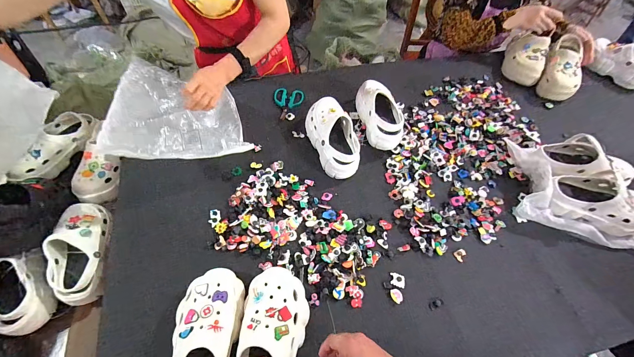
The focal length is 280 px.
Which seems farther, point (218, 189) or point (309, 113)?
point (309, 113)

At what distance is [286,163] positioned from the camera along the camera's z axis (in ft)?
2.557

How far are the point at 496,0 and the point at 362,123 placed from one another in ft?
2.543

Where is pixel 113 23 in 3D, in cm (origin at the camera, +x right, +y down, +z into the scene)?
(-157.7, -119.6, 213.6)

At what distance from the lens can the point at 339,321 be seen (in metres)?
0.570

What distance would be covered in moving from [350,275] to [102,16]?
254.9 centimetres

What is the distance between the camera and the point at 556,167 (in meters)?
0.746

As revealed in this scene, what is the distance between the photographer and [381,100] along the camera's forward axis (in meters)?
0.790

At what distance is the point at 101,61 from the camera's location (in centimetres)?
108.4

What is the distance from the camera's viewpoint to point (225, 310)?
1.647 ft

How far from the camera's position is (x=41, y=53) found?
1926mm

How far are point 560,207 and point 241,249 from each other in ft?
2.583

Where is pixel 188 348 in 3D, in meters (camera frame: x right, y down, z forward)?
(-0.209, 0.277, 0.449)

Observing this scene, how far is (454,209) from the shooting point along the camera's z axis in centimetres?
71.9

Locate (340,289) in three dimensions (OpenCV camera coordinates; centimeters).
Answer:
(5.0, 24.0, 59.5)

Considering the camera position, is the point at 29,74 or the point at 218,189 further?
the point at 29,74

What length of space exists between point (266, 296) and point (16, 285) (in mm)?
534

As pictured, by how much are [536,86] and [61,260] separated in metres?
1.508

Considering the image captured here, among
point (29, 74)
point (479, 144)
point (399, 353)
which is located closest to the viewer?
point (399, 353)

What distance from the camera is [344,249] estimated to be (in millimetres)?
616

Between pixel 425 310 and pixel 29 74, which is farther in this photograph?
pixel 29 74

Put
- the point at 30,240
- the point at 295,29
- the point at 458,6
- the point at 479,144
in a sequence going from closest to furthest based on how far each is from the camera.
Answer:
the point at 30,240 → the point at 479,144 → the point at 458,6 → the point at 295,29

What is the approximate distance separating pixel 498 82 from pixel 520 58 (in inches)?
3.99
